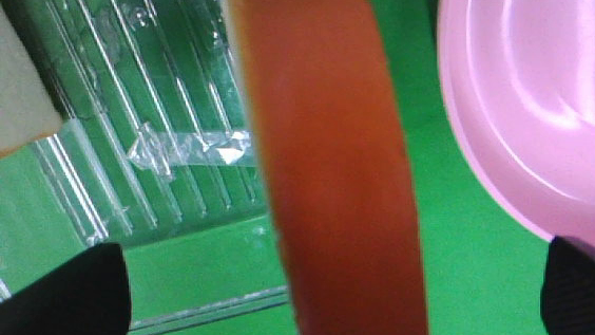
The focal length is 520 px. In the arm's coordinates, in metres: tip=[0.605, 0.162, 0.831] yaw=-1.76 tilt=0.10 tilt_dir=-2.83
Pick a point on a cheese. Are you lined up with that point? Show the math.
Cheese: at (310, 61)
Where the gripper would land: (320, 114)
Offset right in the picture ≈ -0.007 m
Offset up in the picture ≈ 0.059 m
Picture right, in the arm's axes = (cos(yaw), sin(yaw)) = (cos(-1.76), sin(-1.76)) = (-0.188, -0.982)
Picture up, in the arm's axes = (-sin(yaw), cos(yaw)) = (0.982, -0.188)
Move = offset right * picture right + offset up * picture up = -0.007 * (-0.188, -0.982) + 0.059 * (0.982, -0.188) = (0.059, -0.004) m
Target = tip + move = (0.605, 0.162) + (0.059, -0.004) = (0.664, 0.158) m
Length of the move = sqrt(0.059^2 + (-0.004)^2) = 0.059 m
Lined up (within 0.02 m)? 0.059 >= 0.02, so no
